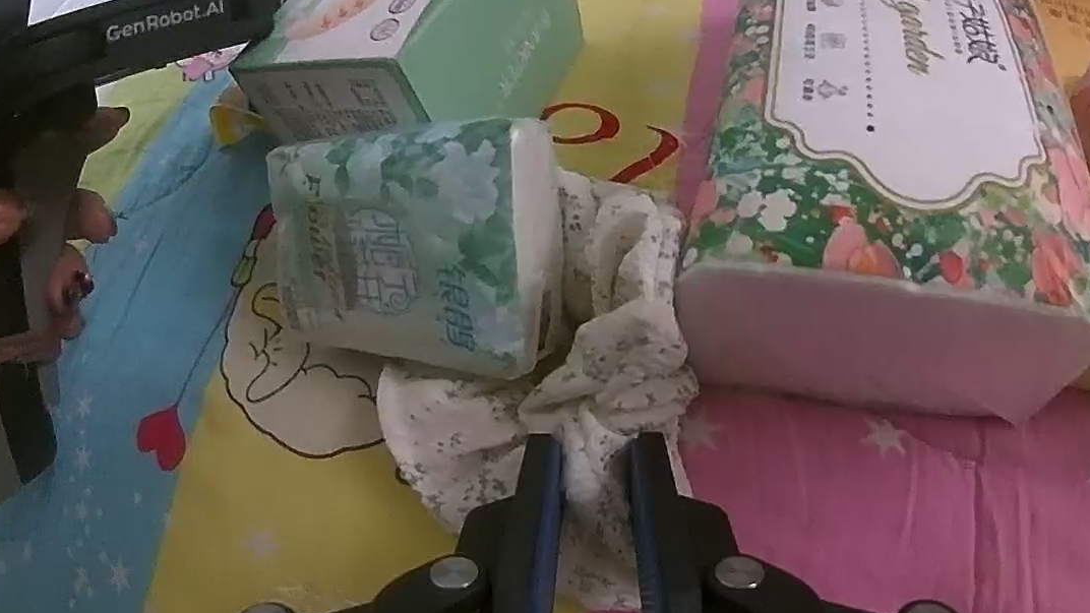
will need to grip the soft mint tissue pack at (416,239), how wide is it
53 millimetres
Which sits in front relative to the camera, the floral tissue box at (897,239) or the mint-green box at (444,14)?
The floral tissue box
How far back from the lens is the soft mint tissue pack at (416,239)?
127 millimetres
